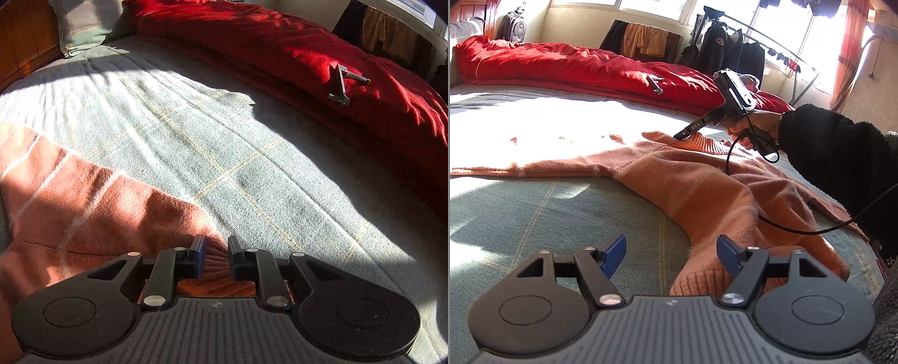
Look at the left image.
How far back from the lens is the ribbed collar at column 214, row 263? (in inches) ~4.9 in.
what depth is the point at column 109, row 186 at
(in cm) ~20.4 cm.
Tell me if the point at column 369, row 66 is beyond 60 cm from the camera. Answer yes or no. No.
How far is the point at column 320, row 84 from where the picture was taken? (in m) ~0.293 m.
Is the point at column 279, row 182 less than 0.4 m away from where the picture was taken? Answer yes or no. Yes.
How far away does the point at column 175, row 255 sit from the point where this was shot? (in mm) ~89 mm.
